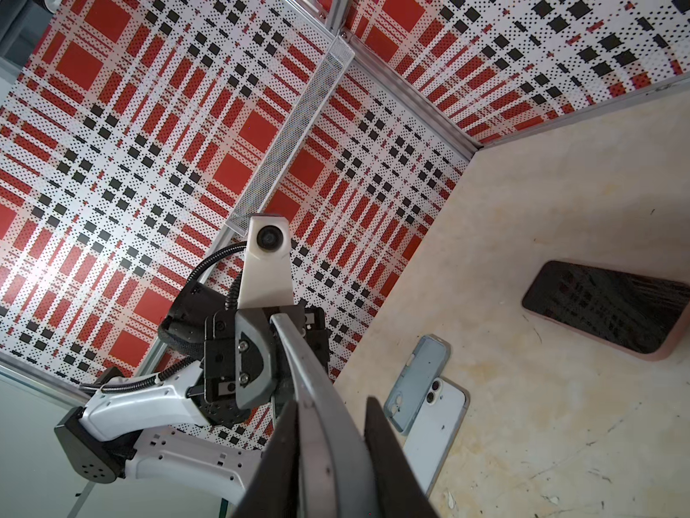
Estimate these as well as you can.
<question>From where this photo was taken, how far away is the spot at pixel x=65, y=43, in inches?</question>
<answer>22.5</answer>
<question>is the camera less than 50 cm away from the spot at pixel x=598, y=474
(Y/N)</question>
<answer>Y</answer>
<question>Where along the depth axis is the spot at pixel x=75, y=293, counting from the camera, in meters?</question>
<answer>0.641</answer>
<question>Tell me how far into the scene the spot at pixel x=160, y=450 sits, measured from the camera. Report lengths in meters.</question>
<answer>0.419</answer>
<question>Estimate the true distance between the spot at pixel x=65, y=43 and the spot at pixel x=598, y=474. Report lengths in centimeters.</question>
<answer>105.5</answer>
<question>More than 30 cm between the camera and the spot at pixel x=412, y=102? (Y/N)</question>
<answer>Y</answer>
